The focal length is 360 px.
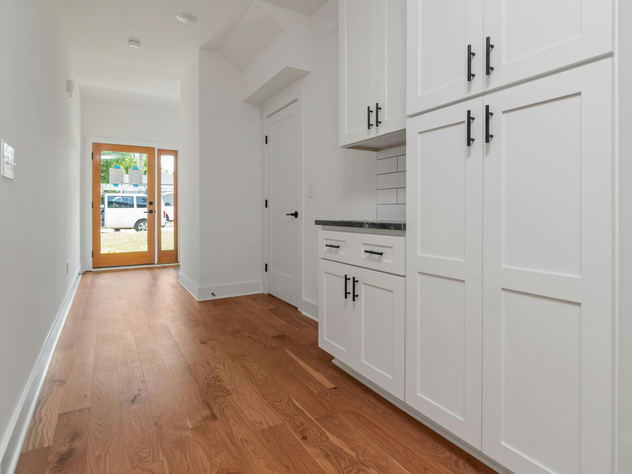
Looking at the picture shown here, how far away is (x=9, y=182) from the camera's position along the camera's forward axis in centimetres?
144

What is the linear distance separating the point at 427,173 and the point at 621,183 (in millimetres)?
660

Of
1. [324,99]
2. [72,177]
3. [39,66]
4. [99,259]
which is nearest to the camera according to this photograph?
[39,66]

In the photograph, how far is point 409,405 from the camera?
5.26ft

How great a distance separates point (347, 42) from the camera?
6.97 ft

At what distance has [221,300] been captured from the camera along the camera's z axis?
12.9 feet

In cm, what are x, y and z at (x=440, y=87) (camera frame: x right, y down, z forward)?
(50, -59, 141)

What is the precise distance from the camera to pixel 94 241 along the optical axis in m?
6.07

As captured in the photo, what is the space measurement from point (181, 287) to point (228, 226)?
1.17 m

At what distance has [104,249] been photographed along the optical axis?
6168mm

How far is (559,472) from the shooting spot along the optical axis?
1.04 metres

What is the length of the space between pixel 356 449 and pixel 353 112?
5.71 feet

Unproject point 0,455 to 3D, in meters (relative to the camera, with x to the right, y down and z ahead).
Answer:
(-1.06, 0.73, 1.22)

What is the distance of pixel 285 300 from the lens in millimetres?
3802

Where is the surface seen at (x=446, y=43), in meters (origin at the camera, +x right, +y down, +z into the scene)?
(0.51, -0.76, 1.38)

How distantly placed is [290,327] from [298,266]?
2.26 feet

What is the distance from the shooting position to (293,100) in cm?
356

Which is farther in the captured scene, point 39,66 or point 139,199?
point 139,199

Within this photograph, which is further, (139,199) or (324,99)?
(139,199)

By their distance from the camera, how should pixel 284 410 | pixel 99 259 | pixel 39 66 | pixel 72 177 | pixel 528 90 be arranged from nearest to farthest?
pixel 528 90 < pixel 284 410 < pixel 39 66 < pixel 72 177 < pixel 99 259

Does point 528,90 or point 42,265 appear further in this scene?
point 42,265

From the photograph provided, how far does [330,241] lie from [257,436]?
1.09 metres

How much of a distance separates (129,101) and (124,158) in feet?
3.12
